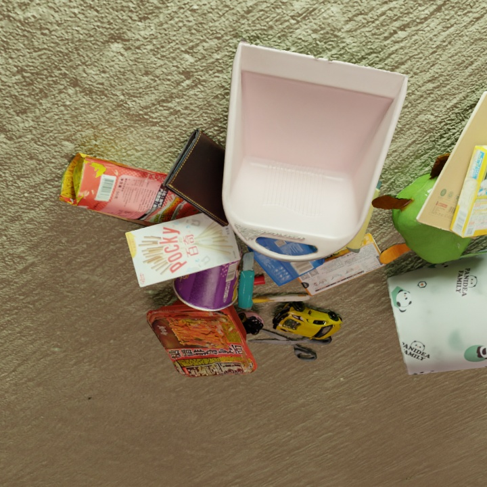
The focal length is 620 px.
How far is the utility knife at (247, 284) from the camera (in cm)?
107.4
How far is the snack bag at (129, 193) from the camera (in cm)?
90.8
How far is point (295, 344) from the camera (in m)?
1.283
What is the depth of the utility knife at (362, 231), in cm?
101.1
